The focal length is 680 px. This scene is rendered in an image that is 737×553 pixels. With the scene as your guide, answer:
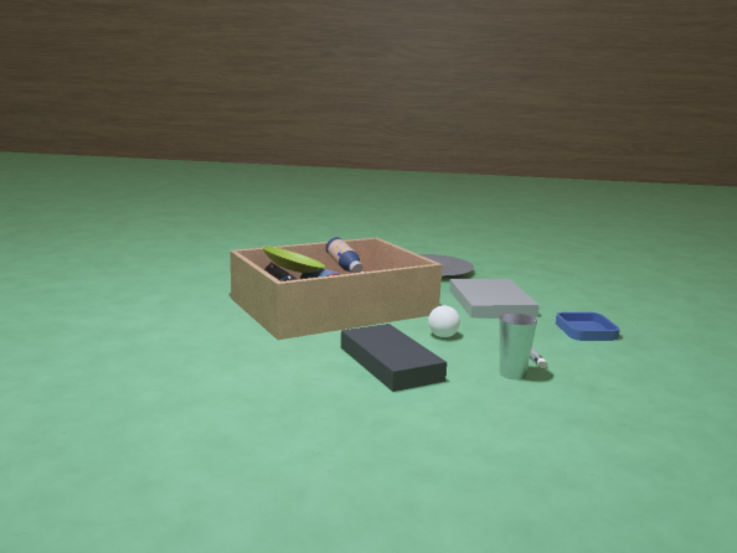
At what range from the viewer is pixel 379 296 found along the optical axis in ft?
4.846

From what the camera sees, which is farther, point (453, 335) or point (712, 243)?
point (712, 243)

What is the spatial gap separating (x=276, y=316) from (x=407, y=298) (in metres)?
0.310

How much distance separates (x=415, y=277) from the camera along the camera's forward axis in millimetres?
1511

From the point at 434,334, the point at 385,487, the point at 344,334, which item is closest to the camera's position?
the point at 385,487

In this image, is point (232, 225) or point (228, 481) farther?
point (232, 225)

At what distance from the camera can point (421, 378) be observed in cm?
118.5

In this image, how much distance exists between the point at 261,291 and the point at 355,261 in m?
0.258

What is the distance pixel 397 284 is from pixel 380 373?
33.4cm

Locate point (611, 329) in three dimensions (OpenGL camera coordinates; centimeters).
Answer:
(53.4, -11.6, -148.1)

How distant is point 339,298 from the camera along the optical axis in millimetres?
1428

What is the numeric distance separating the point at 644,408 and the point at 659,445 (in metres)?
0.126

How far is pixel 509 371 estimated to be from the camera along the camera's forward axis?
48.30 inches

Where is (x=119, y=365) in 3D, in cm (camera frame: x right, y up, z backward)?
(-45.3, -16.2, -123.9)

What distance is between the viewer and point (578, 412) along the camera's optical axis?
43.82 inches

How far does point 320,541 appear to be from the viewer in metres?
0.781

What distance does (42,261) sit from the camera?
1.909 metres
